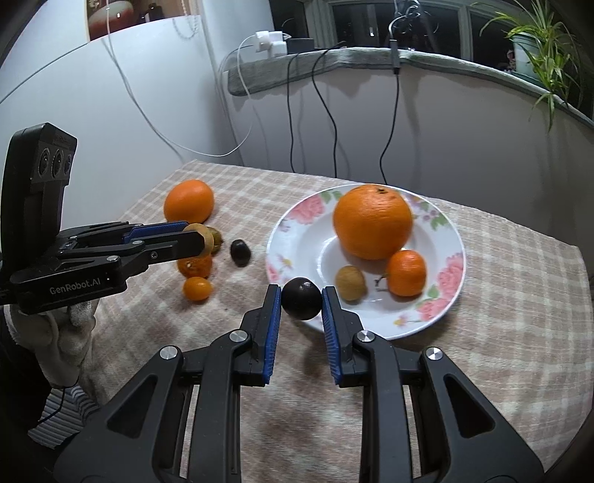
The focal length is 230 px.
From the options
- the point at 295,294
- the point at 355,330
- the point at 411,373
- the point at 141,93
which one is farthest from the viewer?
the point at 141,93

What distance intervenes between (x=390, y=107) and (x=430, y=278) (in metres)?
0.352

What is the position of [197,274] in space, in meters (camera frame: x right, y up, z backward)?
(-0.104, -0.041, -0.217)

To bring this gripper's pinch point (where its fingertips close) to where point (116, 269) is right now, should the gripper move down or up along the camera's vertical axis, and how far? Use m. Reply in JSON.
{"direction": "up", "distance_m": 0.019}

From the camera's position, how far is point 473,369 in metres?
0.116

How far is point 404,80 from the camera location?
0.315 m

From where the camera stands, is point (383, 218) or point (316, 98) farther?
point (316, 98)

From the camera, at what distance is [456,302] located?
0.164 m

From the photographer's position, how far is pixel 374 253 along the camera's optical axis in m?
0.185

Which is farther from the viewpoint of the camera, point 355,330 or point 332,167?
point 332,167

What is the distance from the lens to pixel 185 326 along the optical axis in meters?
0.189

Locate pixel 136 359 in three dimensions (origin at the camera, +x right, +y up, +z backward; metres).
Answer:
(-0.161, -0.125, -0.160)

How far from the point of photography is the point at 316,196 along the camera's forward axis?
0.253 metres

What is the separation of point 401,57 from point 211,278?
0.441 metres

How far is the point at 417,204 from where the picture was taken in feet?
0.727

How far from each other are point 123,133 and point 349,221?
482 mm

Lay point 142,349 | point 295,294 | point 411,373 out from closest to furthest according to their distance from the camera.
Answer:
point 411,373 → point 295,294 → point 142,349

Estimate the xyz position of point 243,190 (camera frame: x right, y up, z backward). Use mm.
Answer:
(-86, 69, -344)

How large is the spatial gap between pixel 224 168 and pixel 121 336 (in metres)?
0.356

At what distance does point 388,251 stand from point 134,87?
55.6 centimetres

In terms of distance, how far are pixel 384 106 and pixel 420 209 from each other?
275 millimetres

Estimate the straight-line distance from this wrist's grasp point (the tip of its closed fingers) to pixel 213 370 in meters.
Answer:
0.076

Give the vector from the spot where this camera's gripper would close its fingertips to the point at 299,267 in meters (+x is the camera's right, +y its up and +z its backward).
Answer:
(0.000, 0.007, -0.076)

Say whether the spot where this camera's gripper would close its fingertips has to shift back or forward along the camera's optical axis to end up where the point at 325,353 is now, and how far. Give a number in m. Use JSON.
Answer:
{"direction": "forward", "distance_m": 0.030}

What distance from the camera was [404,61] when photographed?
0.900ft

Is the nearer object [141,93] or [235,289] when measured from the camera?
[235,289]

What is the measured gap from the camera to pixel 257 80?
0.448 meters
